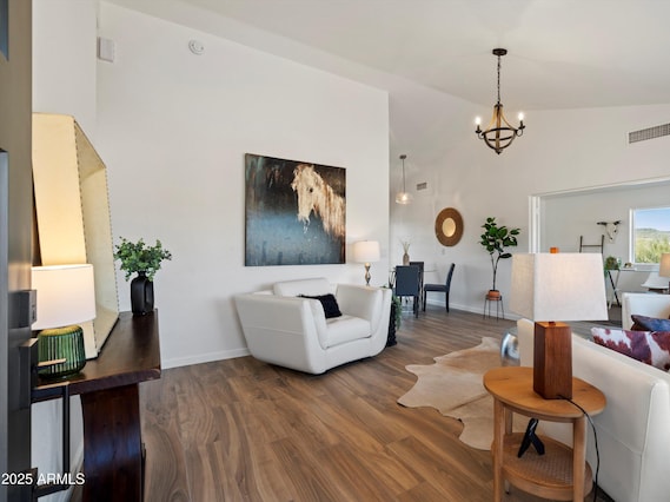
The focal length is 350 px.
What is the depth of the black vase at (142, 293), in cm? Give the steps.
Edges: (141, 272), (143, 314)
Actual span ≈ 32.0 cm
Apparent span = sqrt((143 - 141)^2 + (314 - 272)^2) = 42 px
Distance from the camera = focal length * actual span / apparent span = 350 * 32.0 / 42 = 266.7 cm
